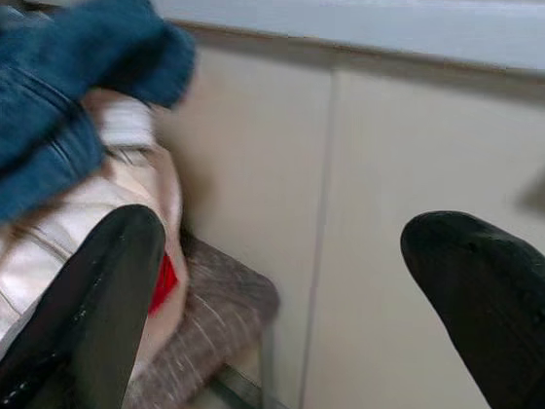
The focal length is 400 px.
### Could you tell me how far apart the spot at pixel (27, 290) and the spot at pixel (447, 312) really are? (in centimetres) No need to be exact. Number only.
24

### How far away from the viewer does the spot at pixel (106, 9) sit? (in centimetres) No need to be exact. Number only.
24

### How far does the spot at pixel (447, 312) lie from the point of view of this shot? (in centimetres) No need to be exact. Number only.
9

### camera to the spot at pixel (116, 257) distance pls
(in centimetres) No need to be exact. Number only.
7

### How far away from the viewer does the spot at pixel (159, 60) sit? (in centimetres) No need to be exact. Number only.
27

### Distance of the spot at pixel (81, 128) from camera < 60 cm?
yep

